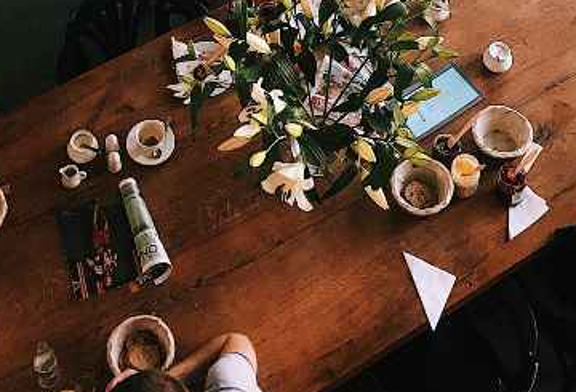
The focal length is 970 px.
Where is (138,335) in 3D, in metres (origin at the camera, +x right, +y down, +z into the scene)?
(-0.42, 0.39, 2.76)

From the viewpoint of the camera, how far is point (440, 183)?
303 cm

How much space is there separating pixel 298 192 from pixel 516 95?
3.91 ft

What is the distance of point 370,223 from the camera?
117 inches

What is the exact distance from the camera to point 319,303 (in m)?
2.84

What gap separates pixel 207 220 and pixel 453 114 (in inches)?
34.6

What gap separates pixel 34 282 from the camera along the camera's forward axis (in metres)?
2.86

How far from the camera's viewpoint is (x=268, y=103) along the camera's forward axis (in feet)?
7.70

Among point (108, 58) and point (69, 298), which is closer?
point (69, 298)

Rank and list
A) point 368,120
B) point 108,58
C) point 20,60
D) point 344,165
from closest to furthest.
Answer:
point 368,120 → point 344,165 → point 108,58 → point 20,60

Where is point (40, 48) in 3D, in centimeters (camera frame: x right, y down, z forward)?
(-113, -67, 436)

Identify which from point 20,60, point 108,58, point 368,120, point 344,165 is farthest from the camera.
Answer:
point 20,60

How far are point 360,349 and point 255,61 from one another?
88 cm

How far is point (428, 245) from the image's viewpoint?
2.94 metres

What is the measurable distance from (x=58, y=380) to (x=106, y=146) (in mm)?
744

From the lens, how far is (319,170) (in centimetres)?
260

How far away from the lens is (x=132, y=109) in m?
3.17

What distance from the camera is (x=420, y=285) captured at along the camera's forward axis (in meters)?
2.87

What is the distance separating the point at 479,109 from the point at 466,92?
7 cm

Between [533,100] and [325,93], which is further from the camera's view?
[533,100]

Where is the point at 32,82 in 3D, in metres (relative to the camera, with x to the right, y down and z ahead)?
(-1.14, -0.50, 4.26)

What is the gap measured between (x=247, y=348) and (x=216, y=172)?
25.3 inches

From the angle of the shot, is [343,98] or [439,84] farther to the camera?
[439,84]
